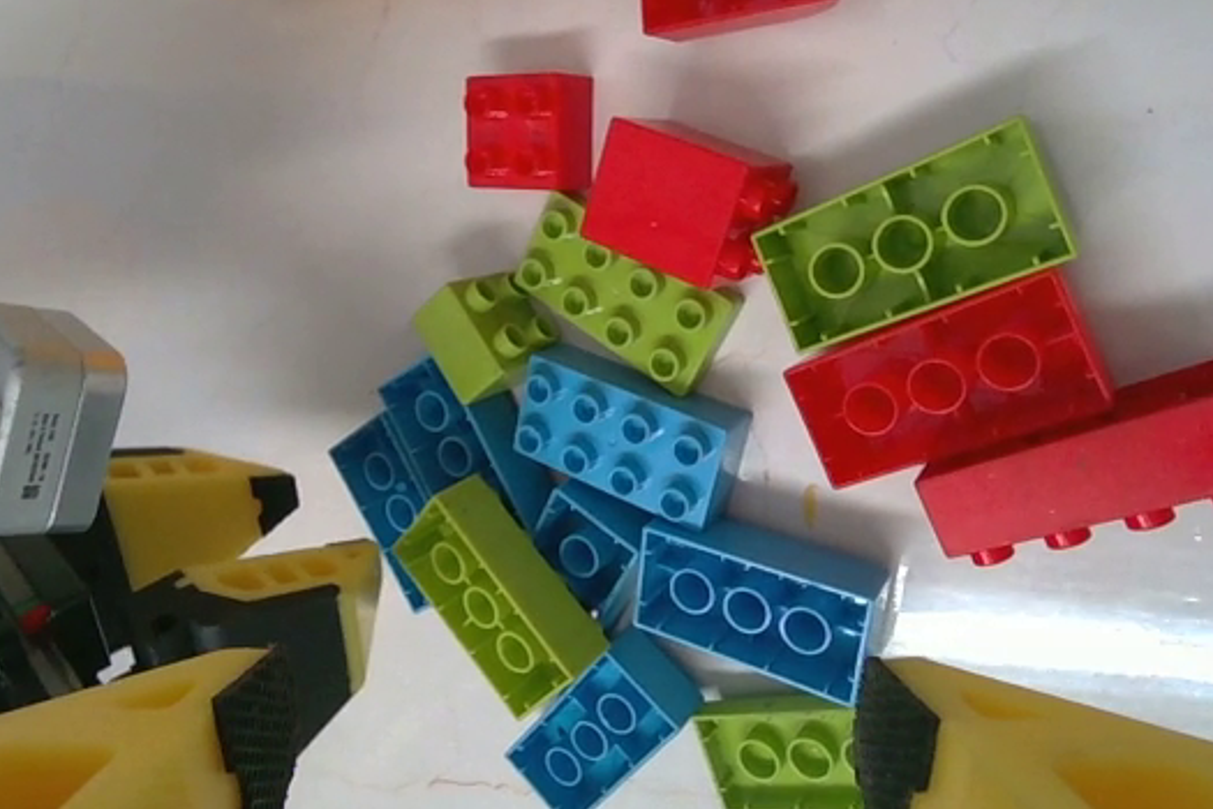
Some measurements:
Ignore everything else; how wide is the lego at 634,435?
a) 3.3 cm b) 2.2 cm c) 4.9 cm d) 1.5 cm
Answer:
a) 3.3 cm
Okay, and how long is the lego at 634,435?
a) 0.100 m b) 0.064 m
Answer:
b) 0.064 m
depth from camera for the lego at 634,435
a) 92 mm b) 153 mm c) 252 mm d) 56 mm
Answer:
c) 252 mm
